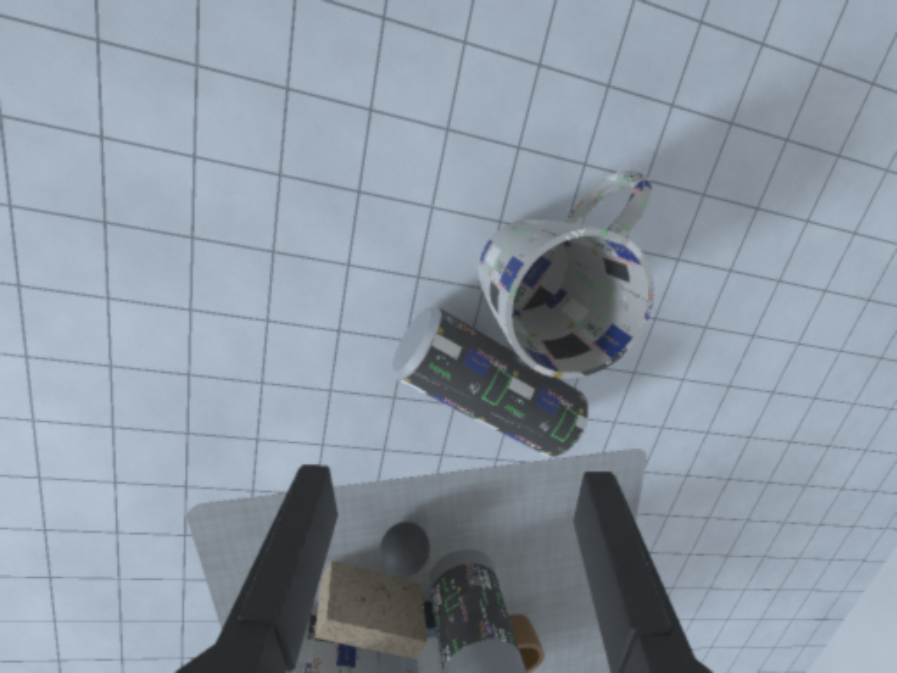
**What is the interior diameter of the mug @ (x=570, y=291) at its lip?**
7.3 cm

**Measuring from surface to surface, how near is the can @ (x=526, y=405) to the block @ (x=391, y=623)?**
17.7 cm

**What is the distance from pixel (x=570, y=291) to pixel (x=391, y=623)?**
28.9 cm

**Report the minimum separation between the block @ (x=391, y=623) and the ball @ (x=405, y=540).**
3.1 cm

